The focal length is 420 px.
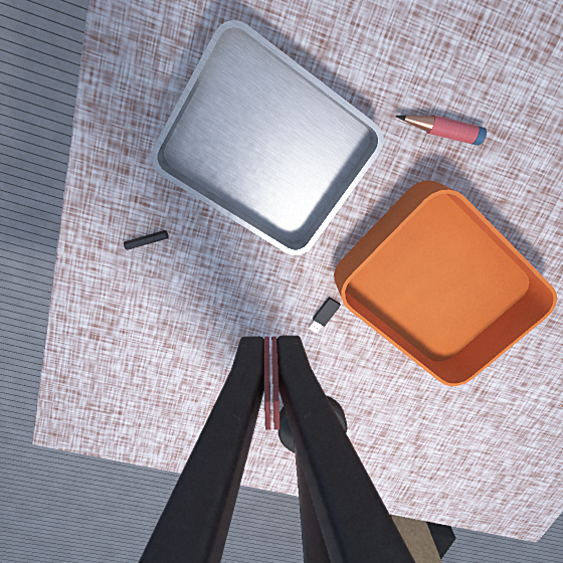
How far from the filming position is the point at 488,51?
392 millimetres

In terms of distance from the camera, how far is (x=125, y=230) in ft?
1.455

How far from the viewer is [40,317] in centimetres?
128.4

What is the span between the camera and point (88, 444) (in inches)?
21.95

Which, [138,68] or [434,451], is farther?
[434,451]

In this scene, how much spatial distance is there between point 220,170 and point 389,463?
1.516 ft

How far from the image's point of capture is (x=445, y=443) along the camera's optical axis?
587 mm

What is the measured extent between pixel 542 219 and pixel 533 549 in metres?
2.036

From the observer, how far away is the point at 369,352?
1.705ft

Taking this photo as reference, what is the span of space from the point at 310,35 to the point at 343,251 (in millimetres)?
211

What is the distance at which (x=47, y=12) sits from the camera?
3.192ft

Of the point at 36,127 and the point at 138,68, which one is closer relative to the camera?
the point at 138,68

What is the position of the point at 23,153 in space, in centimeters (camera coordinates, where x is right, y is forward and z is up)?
(-66.9, 109.3, 33.2)

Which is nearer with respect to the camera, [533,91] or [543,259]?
[533,91]

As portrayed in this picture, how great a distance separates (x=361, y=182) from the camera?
43.5 cm

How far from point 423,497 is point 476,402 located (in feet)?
0.592

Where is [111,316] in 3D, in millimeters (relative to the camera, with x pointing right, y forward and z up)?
(-195, 483, -40)
